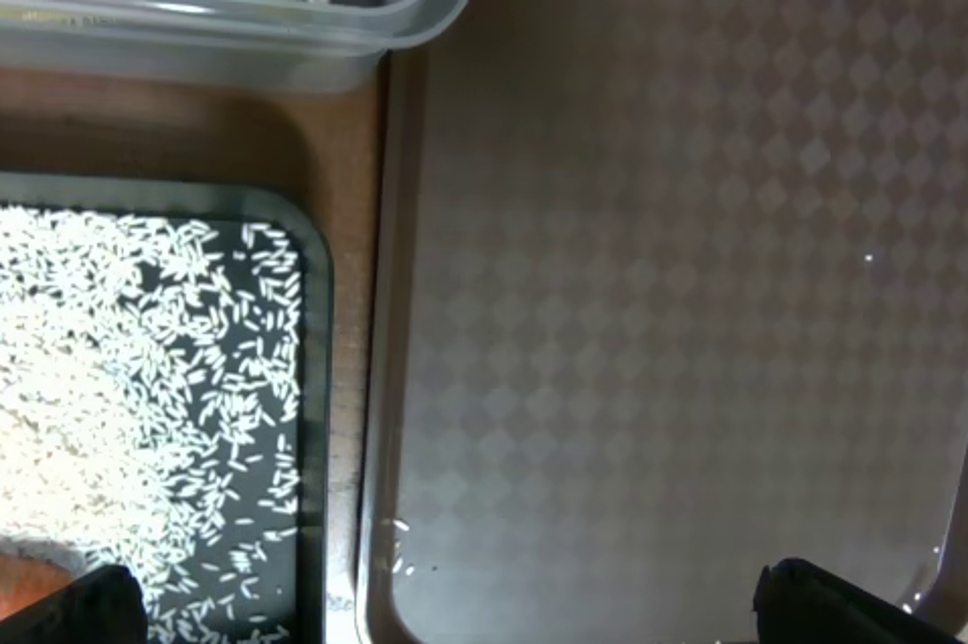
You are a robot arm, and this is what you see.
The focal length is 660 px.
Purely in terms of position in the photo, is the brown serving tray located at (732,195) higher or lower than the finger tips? higher
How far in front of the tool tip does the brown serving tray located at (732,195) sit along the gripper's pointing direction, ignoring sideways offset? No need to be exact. approx. 197 mm
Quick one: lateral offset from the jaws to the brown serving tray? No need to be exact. right 115 mm
